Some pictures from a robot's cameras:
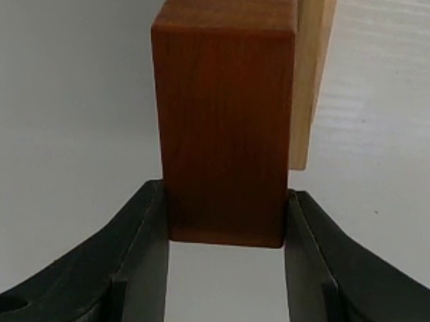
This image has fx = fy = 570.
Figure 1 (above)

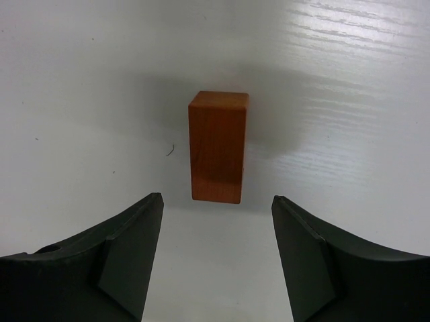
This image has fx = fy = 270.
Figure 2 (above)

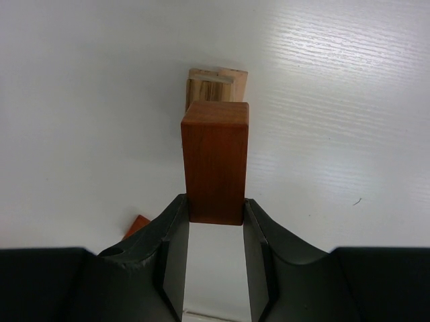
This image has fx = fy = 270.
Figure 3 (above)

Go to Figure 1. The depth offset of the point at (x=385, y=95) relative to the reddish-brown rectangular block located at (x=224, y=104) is 11.2 cm.
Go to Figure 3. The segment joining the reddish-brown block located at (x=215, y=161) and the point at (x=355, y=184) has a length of 20.2 cm.
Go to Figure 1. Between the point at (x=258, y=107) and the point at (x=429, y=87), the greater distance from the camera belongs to the point at (x=429, y=87).
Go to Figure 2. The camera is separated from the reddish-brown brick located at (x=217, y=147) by 13.9 cm.
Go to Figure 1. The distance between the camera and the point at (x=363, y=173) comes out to 25.6 cm.
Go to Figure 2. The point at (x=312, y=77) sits 14.4 cm from the camera.
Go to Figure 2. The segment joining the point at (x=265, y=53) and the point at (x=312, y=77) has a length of 2.9 cm.
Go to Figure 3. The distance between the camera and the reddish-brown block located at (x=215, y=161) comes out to 12.5 cm.
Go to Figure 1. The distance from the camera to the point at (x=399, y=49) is 22.4 cm.
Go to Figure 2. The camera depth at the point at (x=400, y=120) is 14.9 cm.
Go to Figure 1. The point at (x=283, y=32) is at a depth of 11.2 cm.
